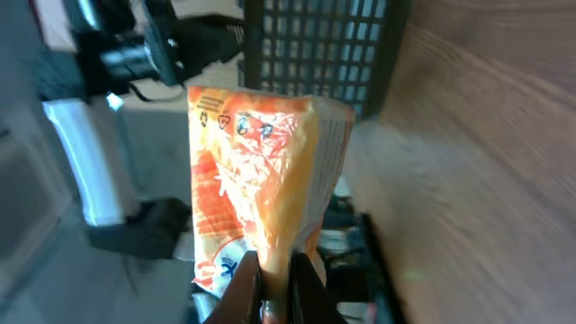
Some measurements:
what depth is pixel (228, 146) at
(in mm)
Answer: Roughly 79 millimetres
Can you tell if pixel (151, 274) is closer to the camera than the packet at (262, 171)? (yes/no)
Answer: No
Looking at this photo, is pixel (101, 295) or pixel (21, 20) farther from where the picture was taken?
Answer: Pixel (101, 295)
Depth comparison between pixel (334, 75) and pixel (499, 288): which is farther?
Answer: Pixel (334, 75)
